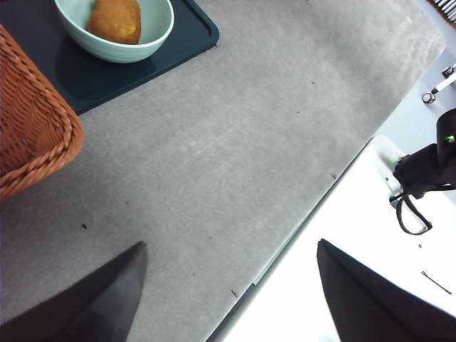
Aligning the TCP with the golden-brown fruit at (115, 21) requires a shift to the left.
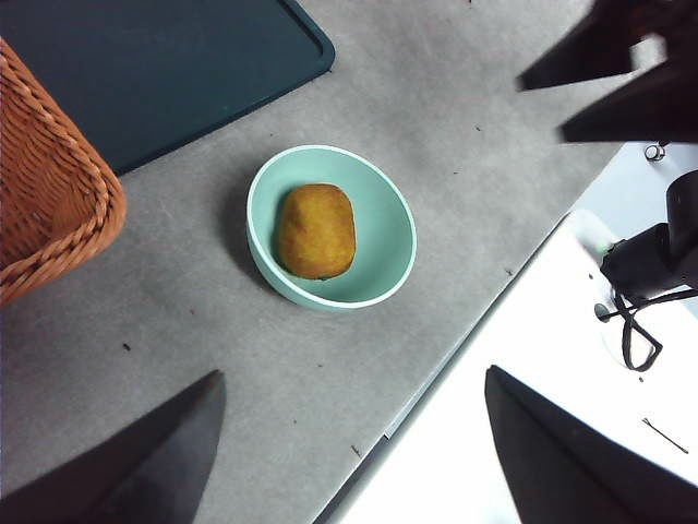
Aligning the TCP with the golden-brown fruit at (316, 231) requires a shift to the left.
